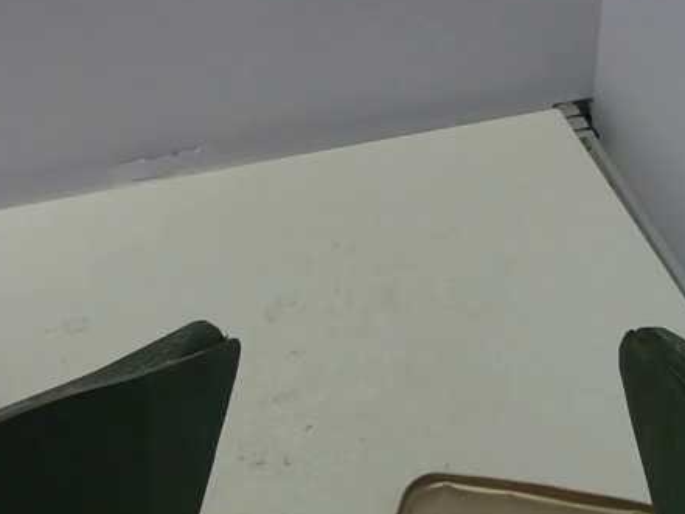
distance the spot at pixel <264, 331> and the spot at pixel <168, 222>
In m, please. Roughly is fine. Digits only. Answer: 0.20
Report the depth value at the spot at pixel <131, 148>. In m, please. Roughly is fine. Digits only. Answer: 0.79
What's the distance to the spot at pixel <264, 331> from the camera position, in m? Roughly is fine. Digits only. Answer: 0.57
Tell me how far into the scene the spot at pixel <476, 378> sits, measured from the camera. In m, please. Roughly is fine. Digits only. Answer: 0.50
